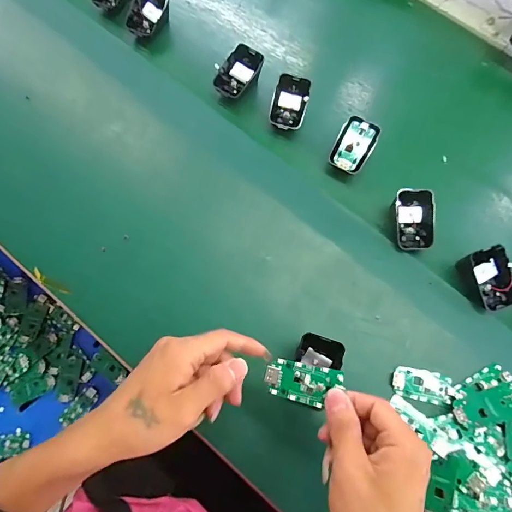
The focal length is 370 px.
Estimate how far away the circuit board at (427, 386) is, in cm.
38.8
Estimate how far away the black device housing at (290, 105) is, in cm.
48.7
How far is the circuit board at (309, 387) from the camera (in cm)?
30.5
